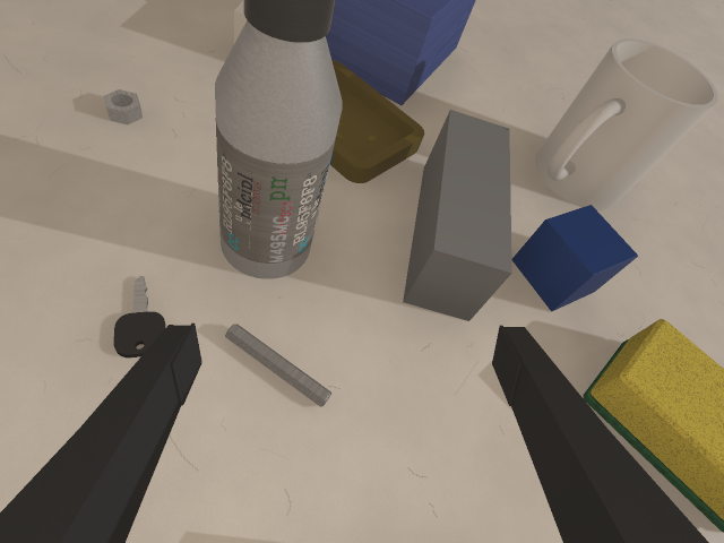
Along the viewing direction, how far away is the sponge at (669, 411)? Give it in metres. Approximately 0.220 m.
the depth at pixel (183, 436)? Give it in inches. I'd estimate 7.7 in.
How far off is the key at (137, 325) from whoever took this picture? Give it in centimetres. Around 21.5 cm.
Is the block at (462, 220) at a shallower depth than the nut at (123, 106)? yep
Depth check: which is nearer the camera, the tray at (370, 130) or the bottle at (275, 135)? The bottle is closer.
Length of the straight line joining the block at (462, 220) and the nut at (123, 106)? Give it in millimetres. Somewhere around 218 mm.
